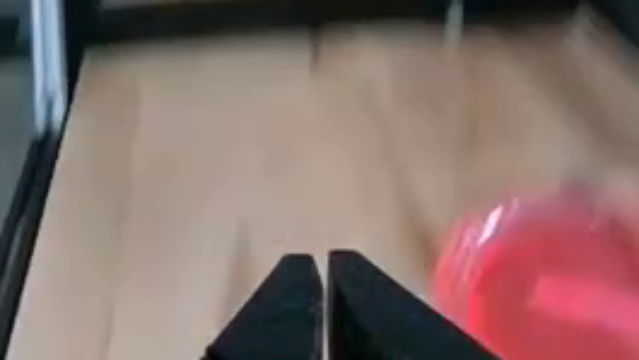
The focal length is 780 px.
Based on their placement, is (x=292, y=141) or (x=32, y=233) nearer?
(x=32, y=233)

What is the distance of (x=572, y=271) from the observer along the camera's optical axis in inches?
16.84

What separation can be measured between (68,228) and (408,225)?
0.663 ft

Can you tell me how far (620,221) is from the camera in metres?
0.463

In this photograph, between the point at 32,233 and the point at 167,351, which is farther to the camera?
the point at 32,233

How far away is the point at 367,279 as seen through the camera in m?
0.096

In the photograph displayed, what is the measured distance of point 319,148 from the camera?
53.1cm

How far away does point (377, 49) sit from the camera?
25.79 inches

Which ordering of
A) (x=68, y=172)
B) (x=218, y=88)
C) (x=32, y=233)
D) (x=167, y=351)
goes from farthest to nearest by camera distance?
(x=218, y=88) → (x=68, y=172) → (x=32, y=233) → (x=167, y=351)

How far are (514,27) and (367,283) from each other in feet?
2.042

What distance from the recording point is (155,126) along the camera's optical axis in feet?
1.836

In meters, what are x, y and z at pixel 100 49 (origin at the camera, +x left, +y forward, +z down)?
(0.189, 0.660, -0.112)

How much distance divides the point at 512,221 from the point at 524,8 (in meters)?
0.310

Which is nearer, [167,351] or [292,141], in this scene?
[167,351]

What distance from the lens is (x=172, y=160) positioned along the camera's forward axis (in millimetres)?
523

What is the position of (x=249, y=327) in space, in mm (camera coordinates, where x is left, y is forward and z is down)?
(7, 81, 15)

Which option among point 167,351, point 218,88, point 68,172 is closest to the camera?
point 167,351

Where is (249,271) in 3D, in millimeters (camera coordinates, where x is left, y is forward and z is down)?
(39, 433, 50)

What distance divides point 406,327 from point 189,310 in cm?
33.9

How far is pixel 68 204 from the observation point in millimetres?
486

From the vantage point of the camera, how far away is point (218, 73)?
625 mm

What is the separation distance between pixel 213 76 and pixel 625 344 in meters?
0.363

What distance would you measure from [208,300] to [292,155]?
0.472ft
